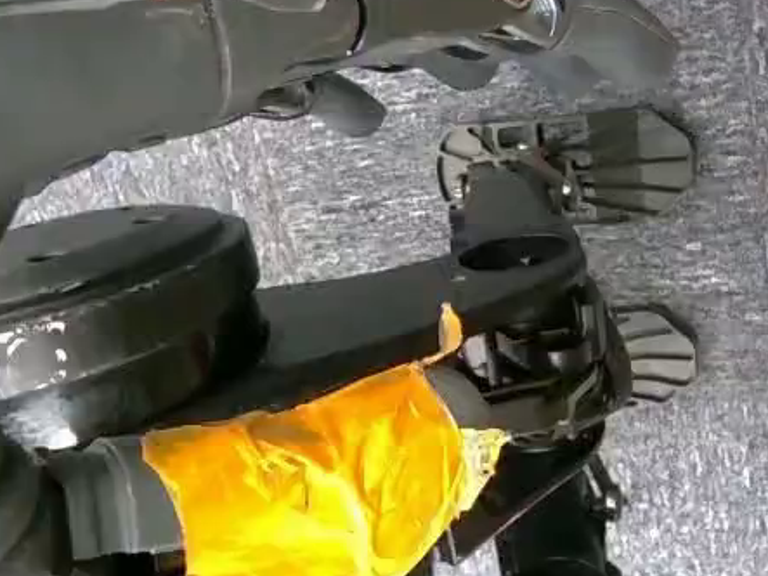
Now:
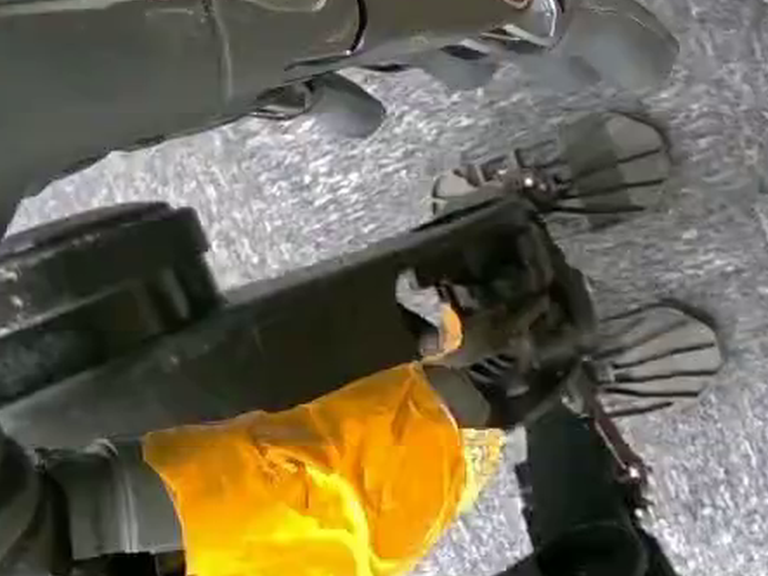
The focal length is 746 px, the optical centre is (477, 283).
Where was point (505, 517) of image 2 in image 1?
hidden
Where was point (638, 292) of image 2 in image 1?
[628, 290]
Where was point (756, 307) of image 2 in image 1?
[740, 331]
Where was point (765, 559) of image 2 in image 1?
[686, 558]
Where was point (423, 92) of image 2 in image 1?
hidden
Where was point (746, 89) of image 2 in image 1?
out of view
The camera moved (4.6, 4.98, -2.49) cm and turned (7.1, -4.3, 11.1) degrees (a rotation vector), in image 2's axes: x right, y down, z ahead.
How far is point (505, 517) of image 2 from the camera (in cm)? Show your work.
In image 1: hidden, so can't triangulate
Depth by eye: about 81.9 cm
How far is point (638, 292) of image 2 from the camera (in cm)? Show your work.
In image 1: (628, 290)
Lens distortion: small
With the camera's turn undone = (628, 290) rotated by (-7.1, 4.3, -11.1) degrees = (696, 348)
Shift in x = 696 - 638 = 58 px
Pixels from centre = 696 - 477 = 219 px
Depth = (focal length * move right - pixels from centre * move ahead) / shift = (746 * 4.6 - 219 * (-2.49)) / 58 = (3431.6 - (-545.31)) / 58 = 3976.91 / 58 = 68.6 cm
